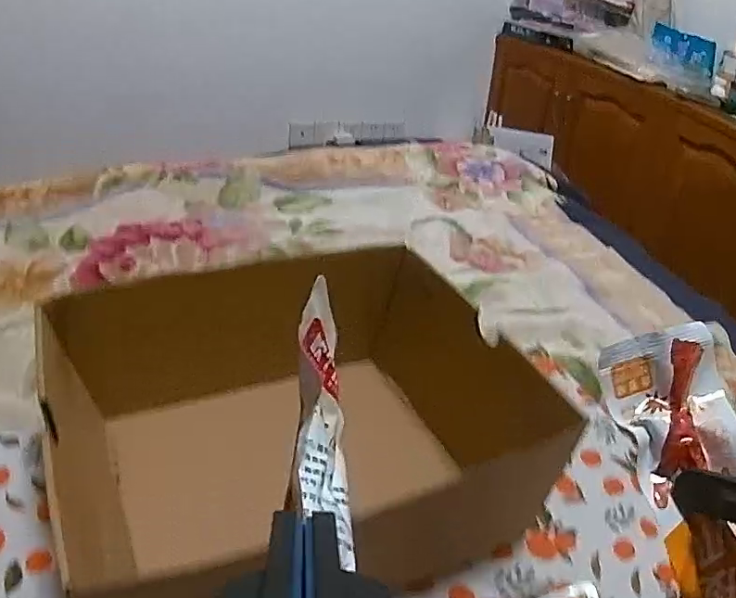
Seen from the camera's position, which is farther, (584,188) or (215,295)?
(584,188)

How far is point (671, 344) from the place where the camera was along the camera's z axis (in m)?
0.24

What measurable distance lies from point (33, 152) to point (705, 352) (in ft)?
5.73

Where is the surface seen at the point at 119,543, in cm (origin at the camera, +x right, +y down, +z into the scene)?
(-15.8, 15.4, 31.5)

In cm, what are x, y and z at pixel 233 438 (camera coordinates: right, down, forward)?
(-10.9, 11.1, 44.1)

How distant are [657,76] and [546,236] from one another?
88.4cm

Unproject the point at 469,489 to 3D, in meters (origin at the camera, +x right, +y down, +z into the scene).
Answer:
(0.056, 0.101, 0.292)

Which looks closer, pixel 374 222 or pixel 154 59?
pixel 374 222

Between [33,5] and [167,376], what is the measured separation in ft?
4.67

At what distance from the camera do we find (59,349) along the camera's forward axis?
370 millimetres

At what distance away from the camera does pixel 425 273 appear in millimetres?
475

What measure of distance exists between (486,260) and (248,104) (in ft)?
3.90

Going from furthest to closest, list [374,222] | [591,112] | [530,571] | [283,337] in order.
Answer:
[591,112] → [374,222] → [283,337] → [530,571]

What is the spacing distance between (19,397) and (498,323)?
0.54 meters

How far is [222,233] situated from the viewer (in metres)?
0.81

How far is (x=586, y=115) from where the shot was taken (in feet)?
5.45

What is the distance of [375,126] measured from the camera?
6.460 ft

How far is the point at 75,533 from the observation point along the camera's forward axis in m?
0.24

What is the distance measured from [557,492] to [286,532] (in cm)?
39.7

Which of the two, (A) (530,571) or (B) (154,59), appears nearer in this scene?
(A) (530,571)

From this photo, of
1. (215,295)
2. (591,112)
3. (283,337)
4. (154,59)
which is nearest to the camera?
(215,295)

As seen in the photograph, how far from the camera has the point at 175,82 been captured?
1575 mm

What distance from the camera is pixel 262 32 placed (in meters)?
1.62
